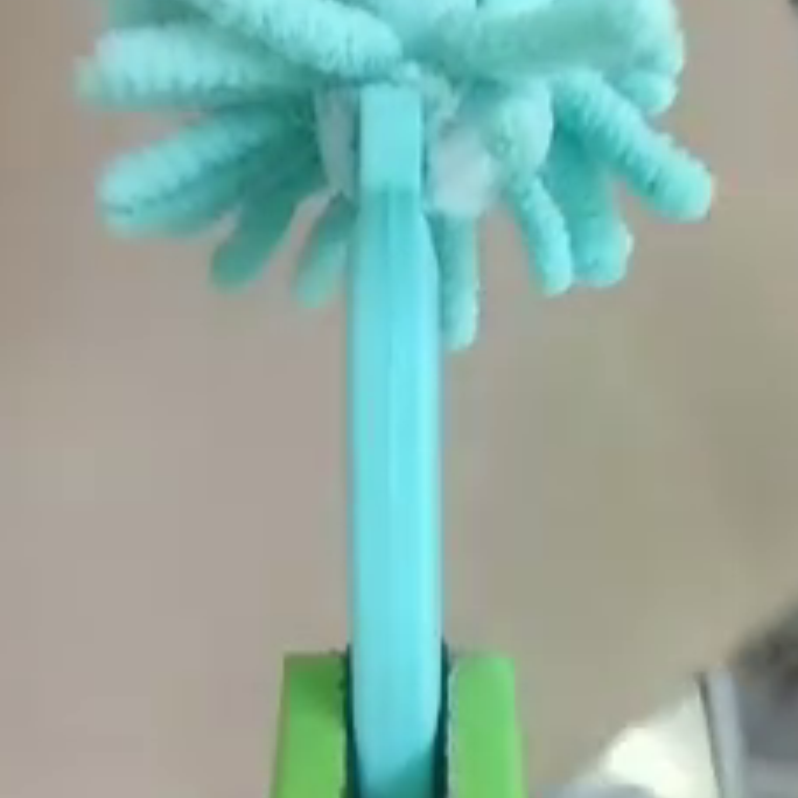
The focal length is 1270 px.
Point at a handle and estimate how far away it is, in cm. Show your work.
Position in the image: (393, 607)
Endpoints: (347, 646), (441, 644)
Apparent size = sqrt((441 - 347)^2 + (646 - 644)^2) = 94 px
Physical size: about 1.0 cm
Depth = focal length * physical size / apparent size = 1270 * 1.0 / 94 = 13.5 cm
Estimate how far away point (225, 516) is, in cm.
42.9
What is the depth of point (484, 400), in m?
0.511
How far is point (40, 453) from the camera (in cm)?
38.6
